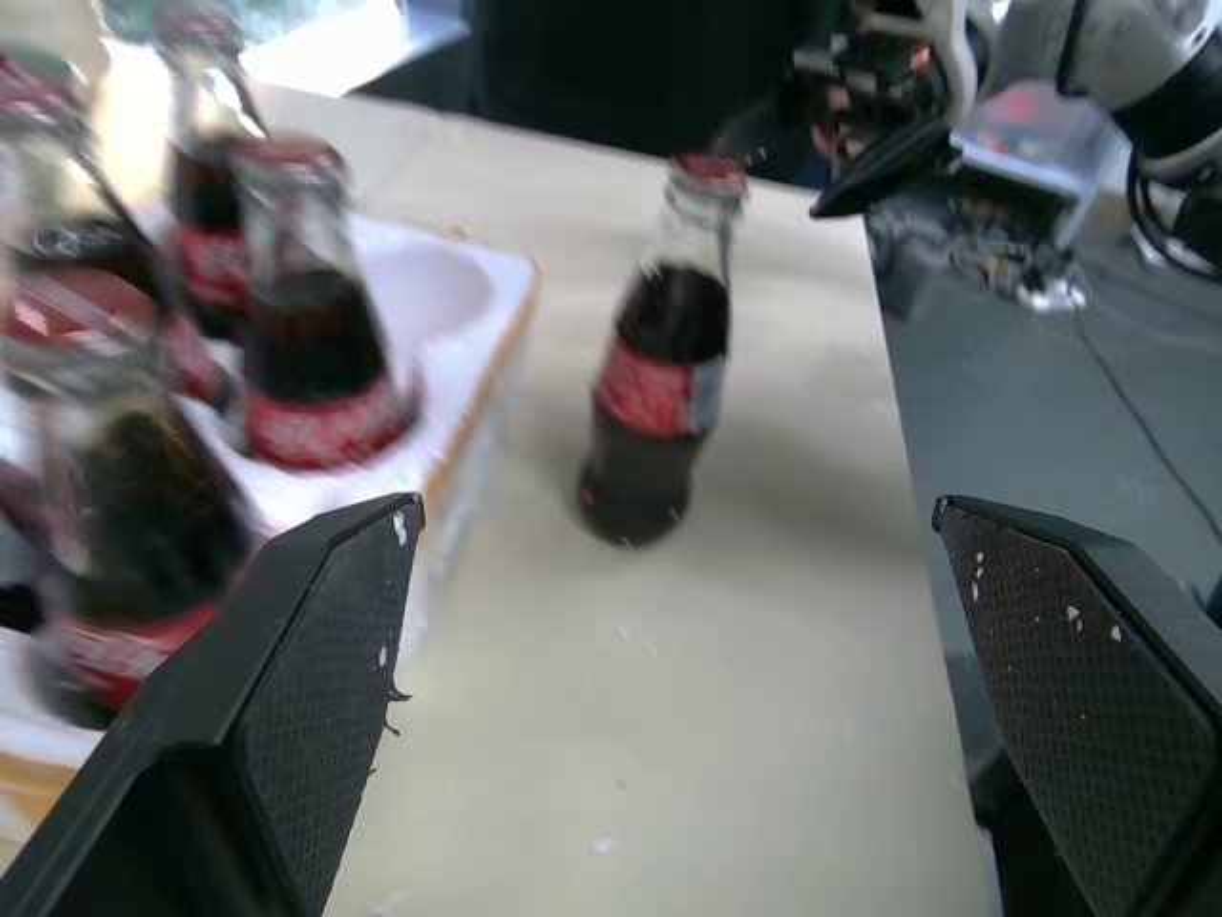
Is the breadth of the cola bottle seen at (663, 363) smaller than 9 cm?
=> Yes
